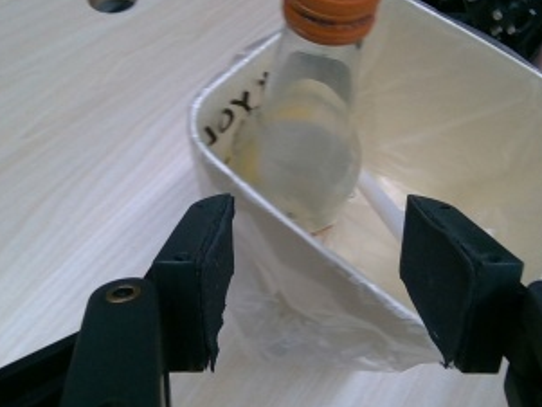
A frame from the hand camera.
> Which sits further from the lens, point x=382, y=298 or point x=535, y=406?
Point x=382, y=298
> Could you tell me how far apart point x=382, y=298 and point x=54, y=278 really are?
9.2 inches
> What is the distance between point x=535, y=406 and point x=240, y=307, measured point to point?
5.2 inches
> Taking depth into account, what's the distance between point x=258, y=47 and point x=447, y=303?
6.0 inches
> Depth-wise, point x=240, y=307 or point x=447, y=303: which comes first?
Point x=447, y=303
